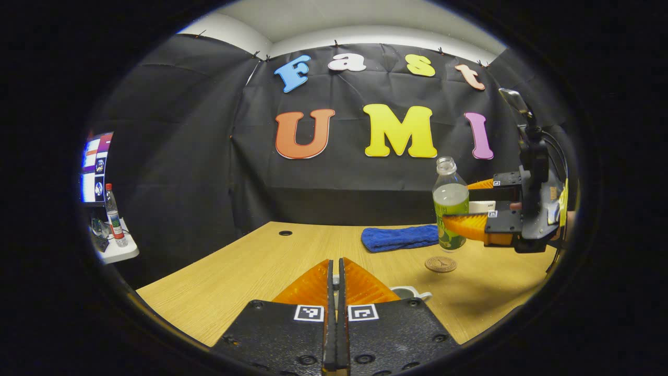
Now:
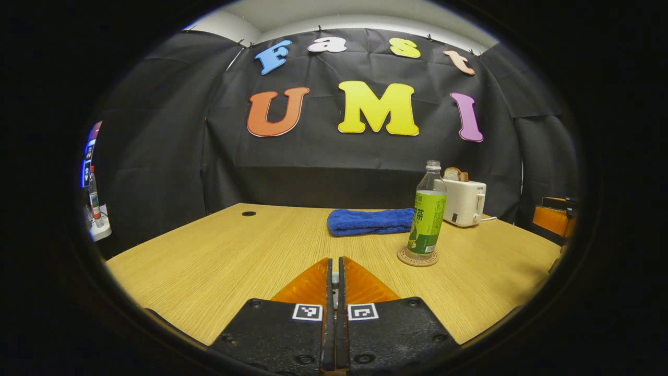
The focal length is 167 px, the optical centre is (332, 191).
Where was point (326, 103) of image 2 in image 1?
[352, 126]
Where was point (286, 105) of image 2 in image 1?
[314, 127]
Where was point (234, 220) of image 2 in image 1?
[271, 239]
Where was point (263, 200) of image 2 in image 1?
[295, 218]
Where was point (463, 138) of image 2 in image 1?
[476, 157]
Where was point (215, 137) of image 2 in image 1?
[243, 156]
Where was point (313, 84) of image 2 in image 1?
[338, 105]
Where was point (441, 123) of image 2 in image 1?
[457, 144]
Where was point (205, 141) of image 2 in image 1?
[231, 159]
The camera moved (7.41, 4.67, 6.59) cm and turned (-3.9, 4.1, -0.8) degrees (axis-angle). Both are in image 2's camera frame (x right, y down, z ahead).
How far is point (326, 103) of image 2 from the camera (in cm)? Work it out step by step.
In image 1: (352, 126)
Lens distortion: too large to triangulate
Depth ≈ 62.3 cm
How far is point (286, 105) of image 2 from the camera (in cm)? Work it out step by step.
In image 1: (314, 127)
Lens distortion: too large to triangulate
Depth ≈ 64.9 cm
